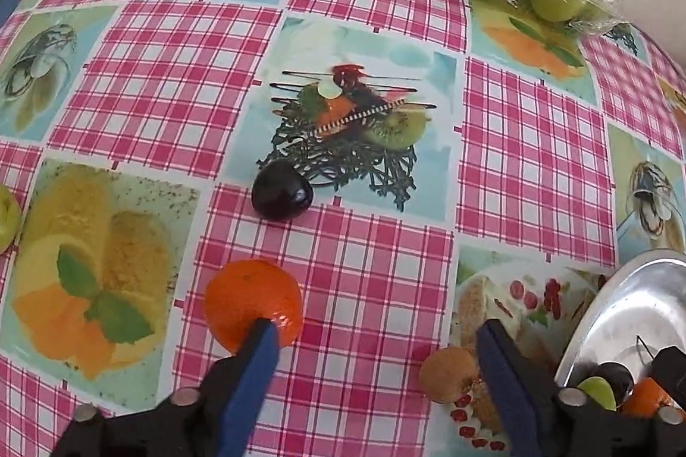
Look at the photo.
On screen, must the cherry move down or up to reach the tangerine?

down

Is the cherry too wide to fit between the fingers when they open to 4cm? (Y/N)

N

